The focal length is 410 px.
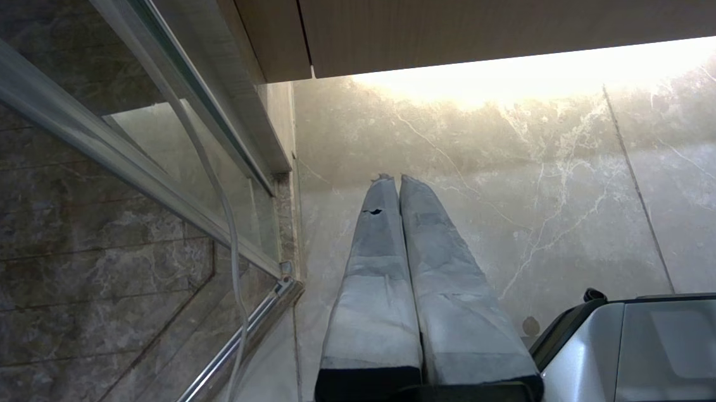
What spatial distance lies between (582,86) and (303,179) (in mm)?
484

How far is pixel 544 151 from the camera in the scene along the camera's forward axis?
635 millimetres

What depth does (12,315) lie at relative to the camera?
1.732 ft

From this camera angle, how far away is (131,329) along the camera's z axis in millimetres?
517

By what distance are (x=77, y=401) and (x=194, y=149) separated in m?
0.40

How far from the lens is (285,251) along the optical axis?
54.2 centimetres

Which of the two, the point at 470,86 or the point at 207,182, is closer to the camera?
the point at 207,182

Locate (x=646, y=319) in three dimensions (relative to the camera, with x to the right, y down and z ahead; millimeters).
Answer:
(247, 102, 344)

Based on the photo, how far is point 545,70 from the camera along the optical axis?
0.69 m

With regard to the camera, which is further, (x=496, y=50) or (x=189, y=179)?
(x=496, y=50)

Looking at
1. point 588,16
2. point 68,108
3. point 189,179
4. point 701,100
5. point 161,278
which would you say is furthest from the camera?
point 701,100

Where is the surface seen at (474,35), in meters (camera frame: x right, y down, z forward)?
(0.120, -0.172, 0.425)

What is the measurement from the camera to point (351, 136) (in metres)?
0.64

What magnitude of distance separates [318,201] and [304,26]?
0.27 m

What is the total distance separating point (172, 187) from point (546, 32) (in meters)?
0.40

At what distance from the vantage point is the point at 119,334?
51.5 centimetres

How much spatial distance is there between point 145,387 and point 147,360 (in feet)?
0.10

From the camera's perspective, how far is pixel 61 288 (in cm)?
53.8

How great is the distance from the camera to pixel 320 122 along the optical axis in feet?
2.12

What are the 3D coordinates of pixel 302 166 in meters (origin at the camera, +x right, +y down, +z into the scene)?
(-0.084, -0.052, 0.622)

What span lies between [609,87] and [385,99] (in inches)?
14.72

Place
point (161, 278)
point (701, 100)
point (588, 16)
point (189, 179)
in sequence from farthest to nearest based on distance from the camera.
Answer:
1. point (701, 100)
2. point (161, 278)
3. point (588, 16)
4. point (189, 179)

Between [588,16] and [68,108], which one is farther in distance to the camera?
[588,16]
